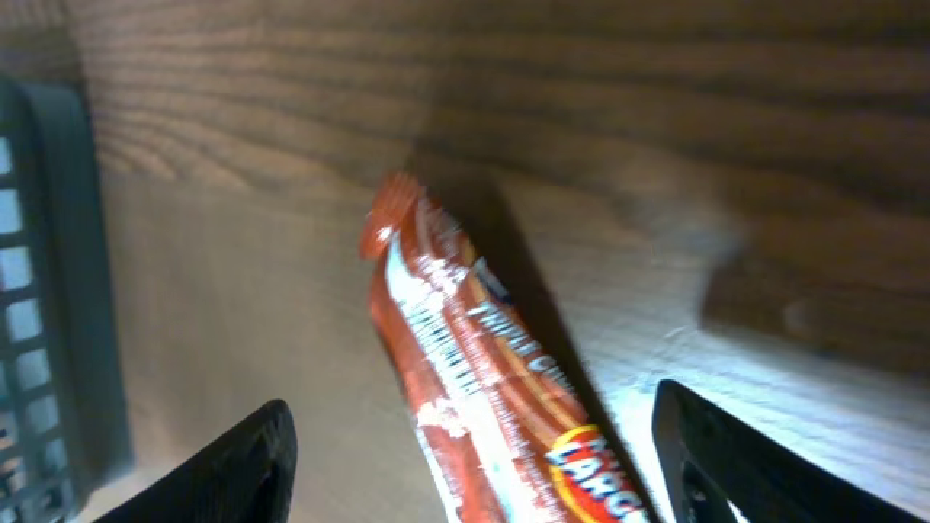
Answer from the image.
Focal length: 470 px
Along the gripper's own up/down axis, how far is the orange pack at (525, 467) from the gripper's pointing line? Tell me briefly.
You need 26 mm down.
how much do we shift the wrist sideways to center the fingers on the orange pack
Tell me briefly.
Close to 16 mm right.
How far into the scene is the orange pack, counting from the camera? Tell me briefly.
Roughly 119 mm from the viewpoint.
